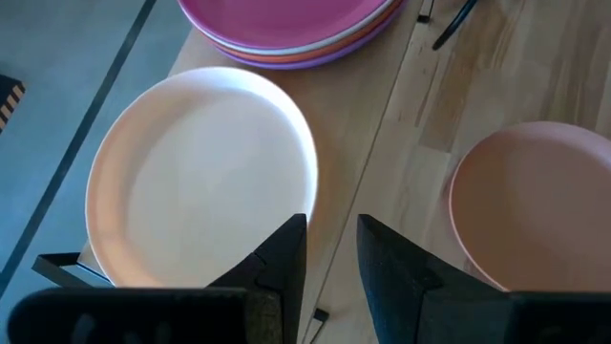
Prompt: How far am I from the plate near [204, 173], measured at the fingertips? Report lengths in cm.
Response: 16.7 cm

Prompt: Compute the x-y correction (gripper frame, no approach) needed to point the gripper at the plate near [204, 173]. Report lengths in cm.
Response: left: 9.3 cm, then down: 2.8 cm

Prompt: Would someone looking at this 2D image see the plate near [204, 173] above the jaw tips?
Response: yes

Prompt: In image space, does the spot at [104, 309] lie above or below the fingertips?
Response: below

